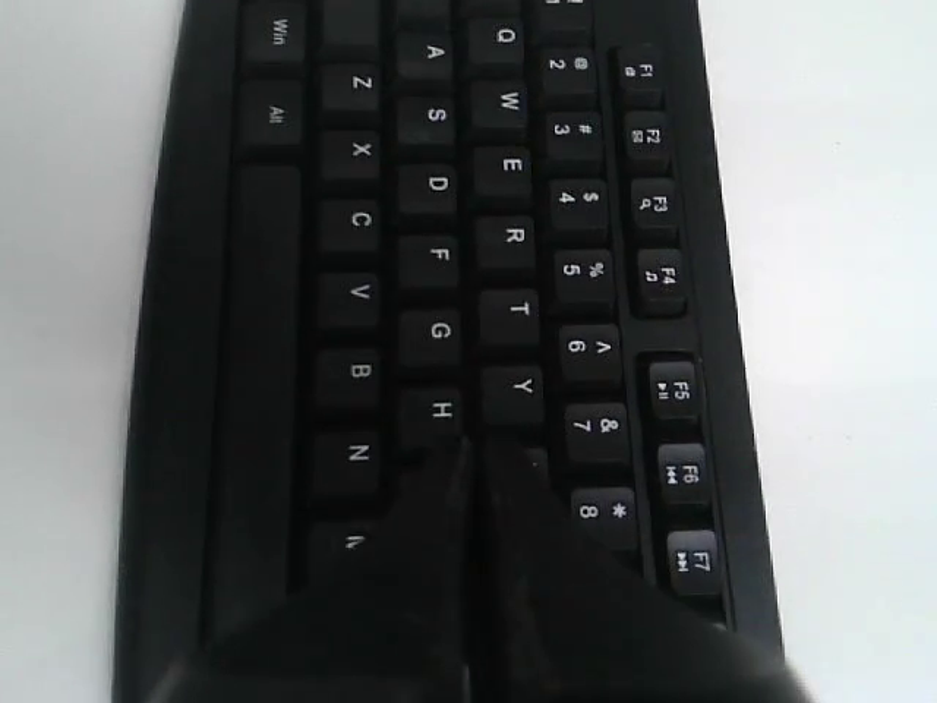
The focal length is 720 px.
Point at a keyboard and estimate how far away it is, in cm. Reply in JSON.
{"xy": [437, 213], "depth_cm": 17.7}
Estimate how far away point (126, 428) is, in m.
0.18
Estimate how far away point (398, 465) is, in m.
0.16
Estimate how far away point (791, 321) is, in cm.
20.2
